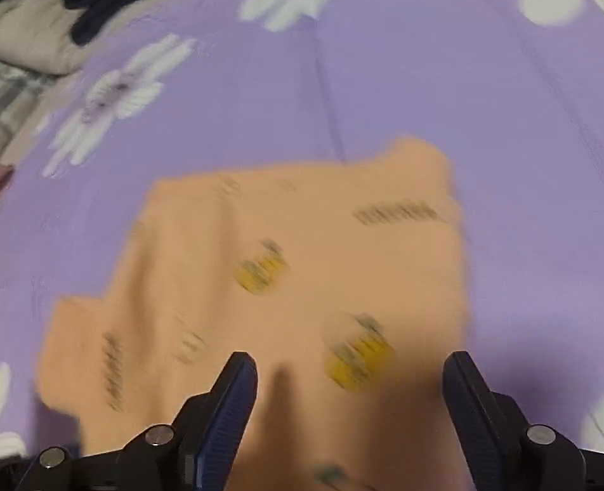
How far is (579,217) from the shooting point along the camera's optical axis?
15.7 cm

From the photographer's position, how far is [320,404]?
0.433 ft

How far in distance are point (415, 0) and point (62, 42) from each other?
2.438ft

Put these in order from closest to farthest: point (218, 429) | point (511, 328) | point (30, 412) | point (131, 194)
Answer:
point (218, 429)
point (511, 328)
point (30, 412)
point (131, 194)

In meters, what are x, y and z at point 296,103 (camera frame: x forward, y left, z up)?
(0.288, 0.006, 0.109)

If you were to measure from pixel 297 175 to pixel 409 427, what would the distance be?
134 mm

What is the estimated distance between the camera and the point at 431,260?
0.489ft

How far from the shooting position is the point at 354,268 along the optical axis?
0.158 metres

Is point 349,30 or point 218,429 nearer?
point 218,429

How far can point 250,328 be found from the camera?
0.160 metres

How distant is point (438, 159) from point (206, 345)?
5.42 inches

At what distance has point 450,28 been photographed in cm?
27.2

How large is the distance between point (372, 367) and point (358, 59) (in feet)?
0.826

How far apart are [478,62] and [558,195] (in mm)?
131

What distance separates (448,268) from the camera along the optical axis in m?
0.146

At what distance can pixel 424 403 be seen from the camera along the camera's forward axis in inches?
4.72

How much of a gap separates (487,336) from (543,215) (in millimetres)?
71

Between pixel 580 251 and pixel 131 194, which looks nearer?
pixel 580 251

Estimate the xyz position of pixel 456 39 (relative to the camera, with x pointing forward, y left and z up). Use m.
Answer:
(0.264, -0.117, 0.167)

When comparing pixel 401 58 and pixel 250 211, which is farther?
pixel 401 58

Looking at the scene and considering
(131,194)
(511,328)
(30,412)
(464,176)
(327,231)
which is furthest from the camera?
(131,194)

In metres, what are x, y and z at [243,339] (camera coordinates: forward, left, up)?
(0.159, 0.025, -0.038)

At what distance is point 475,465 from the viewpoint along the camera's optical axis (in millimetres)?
75
